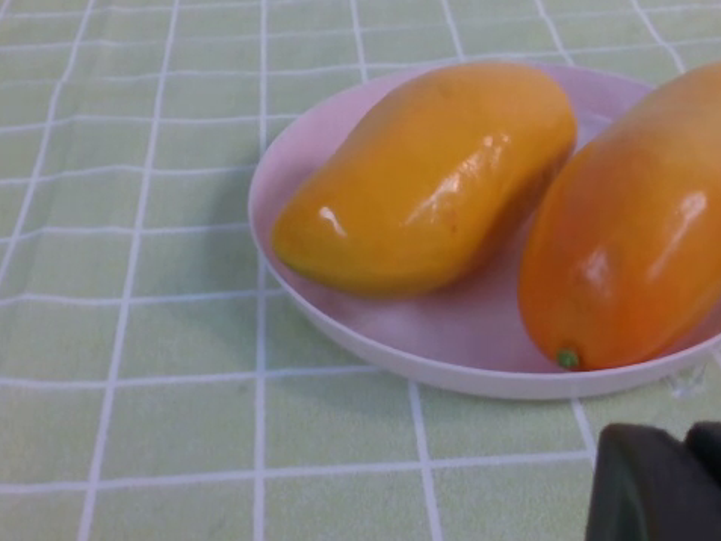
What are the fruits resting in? The two fruits are in a shallow pink dish.
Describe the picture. Two orange-yellow, mango-like fruits sit in a pale pink dish on a green surface with white grid lines, with a dark object at the bottom right corner.
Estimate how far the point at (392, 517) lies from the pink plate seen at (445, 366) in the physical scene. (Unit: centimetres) 4.4
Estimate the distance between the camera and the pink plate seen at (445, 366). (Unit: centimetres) 25.7
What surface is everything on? A pale green surface with white grid lines
